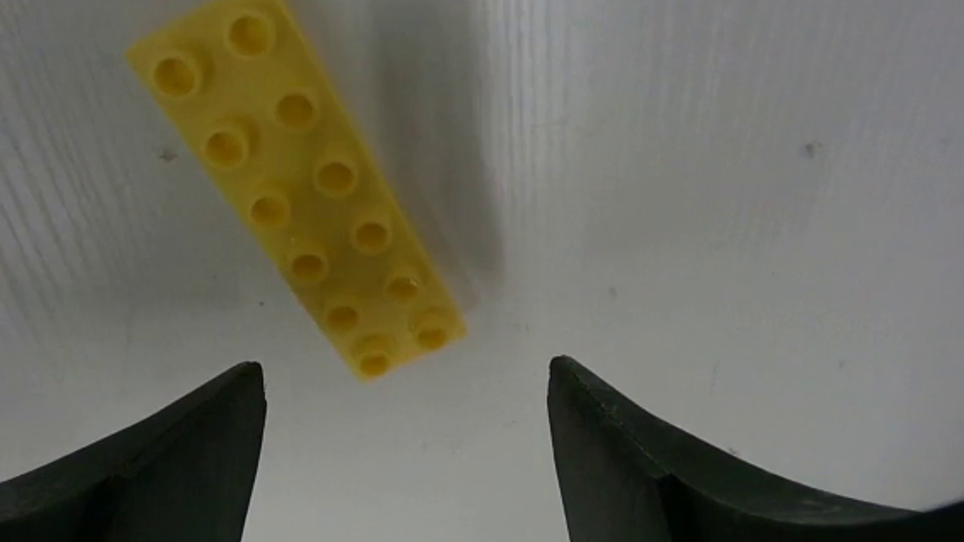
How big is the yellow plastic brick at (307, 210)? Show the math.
Real size ≈ 9.0 cm
Edges: (196, 11), (395, 366)
Size in pixels = √((395 − 196)² + (366 − 11)²) = 407 px
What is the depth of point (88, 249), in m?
0.154
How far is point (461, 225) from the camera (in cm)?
16.5
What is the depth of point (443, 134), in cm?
15.1
